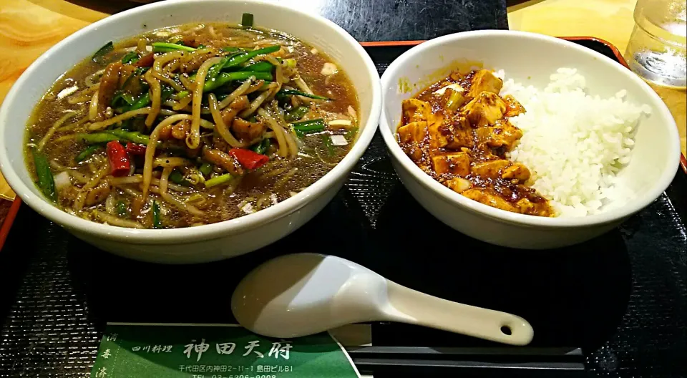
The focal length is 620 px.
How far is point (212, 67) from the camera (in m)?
0.354
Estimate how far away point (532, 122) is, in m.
0.414
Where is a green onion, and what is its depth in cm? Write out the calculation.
Location: (234, 77)
Edge pixels: (202, 87), (270, 73)
Apparent span = sqrt((270 - 202)**2 + (87 - 73)**2) = 69 px
True span ~ 3.9 cm
Distance = focal length * true span / apparent span = 620 * 3.9 / 69 = 35.0 cm
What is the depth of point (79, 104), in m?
0.374
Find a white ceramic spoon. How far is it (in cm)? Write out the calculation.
Location: (353, 301)
Edge pixels: (235, 290), (529, 326)
Apparent span = sqrt((529 - 235)**2 + (326 - 290)**2) = 296 px
True span ~ 15.4 cm
Distance = focal length * true span / apparent span = 620 * 15.4 / 296 = 32.3 cm
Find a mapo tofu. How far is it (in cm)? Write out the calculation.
Location: (470, 141)
Edge pixels: (424, 89), (539, 215)
Apparent span = sqrt((539 - 424)**2 + (215 - 89)**2) = 171 px
True span ~ 10.9 cm
Distance = focal length * true span / apparent span = 620 * 10.9 / 171 = 39.5 cm
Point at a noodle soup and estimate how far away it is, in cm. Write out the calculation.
Location: (191, 127)
Edge pixels: (28, 152), (357, 101)
Apparent span = sqrt((357 - 28)**2 + (152 - 101)**2) = 333 px
True span ~ 18.8 cm
Distance = focal length * true span / apparent span = 620 * 18.8 / 333 = 35.0 cm
